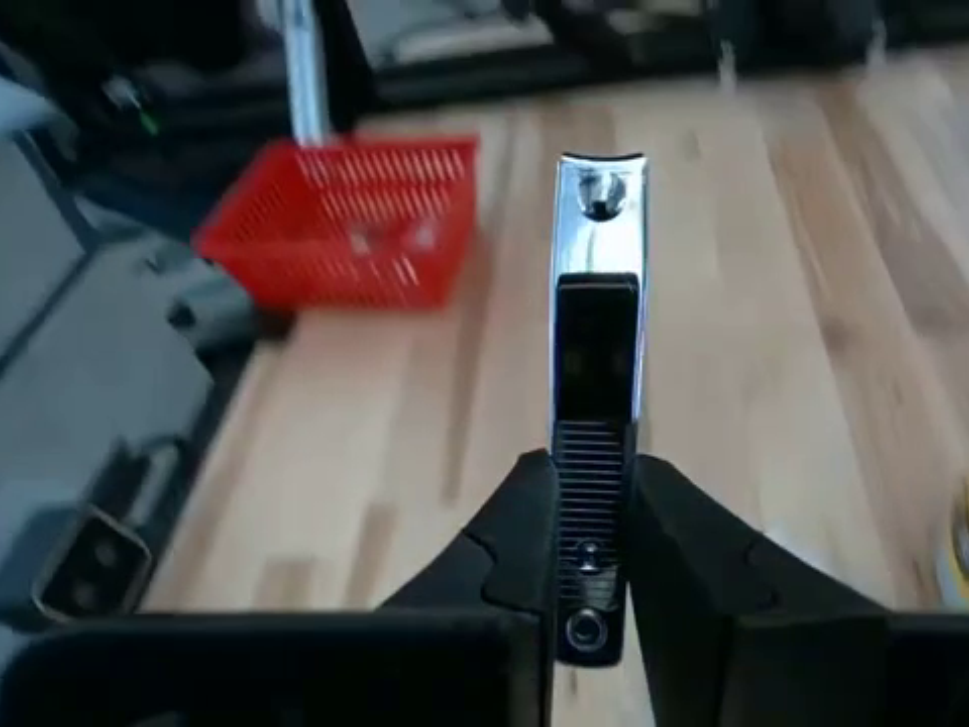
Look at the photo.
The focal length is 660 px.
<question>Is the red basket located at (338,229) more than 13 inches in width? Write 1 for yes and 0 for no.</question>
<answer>0</answer>
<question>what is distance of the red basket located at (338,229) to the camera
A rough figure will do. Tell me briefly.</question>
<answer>The depth is 18 inches.</answer>
